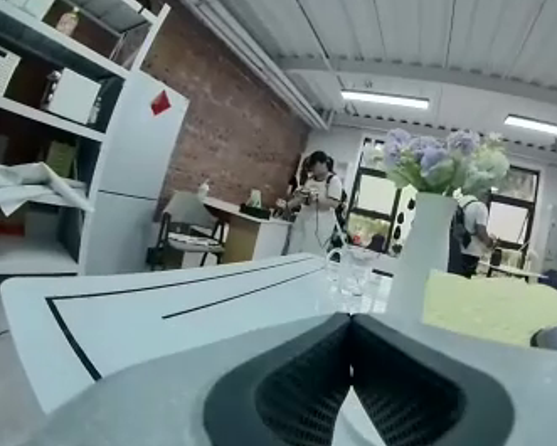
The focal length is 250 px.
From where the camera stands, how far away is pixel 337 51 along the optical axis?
2.684 m

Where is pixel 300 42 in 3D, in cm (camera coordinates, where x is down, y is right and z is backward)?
(-227.4, 16.6, -276.4)

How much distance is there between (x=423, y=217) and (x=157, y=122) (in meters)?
1.995

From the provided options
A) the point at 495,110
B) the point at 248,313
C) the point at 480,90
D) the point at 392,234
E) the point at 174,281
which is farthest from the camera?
the point at 392,234

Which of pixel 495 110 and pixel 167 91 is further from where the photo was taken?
pixel 495 110

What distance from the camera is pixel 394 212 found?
446.9cm

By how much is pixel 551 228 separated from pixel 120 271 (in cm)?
537.9

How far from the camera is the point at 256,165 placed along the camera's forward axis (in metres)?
3.983

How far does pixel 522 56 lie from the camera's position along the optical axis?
137.8cm

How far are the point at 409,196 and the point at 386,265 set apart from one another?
4.590 ft

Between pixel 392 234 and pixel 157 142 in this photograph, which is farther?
pixel 392 234

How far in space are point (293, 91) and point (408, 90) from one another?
1.696 meters

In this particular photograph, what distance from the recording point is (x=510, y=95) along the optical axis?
1.783 metres

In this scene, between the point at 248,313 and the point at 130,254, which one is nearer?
the point at 248,313

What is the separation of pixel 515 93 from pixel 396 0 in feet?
5.600

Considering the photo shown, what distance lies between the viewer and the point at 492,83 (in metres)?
1.871

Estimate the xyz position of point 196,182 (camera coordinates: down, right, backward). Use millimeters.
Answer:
(-473, -1014, -3136)

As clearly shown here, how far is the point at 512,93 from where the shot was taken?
176.0 centimetres

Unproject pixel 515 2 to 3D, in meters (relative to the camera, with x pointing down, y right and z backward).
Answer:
(-1.719, 1.723, -0.935)

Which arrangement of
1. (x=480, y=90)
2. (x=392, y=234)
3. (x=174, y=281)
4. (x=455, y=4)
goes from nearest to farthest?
1. (x=174, y=281)
2. (x=455, y=4)
3. (x=480, y=90)
4. (x=392, y=234)

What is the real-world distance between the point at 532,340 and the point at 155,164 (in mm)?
2214

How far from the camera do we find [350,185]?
4.558 m

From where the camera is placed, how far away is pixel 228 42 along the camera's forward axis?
100.65 inches
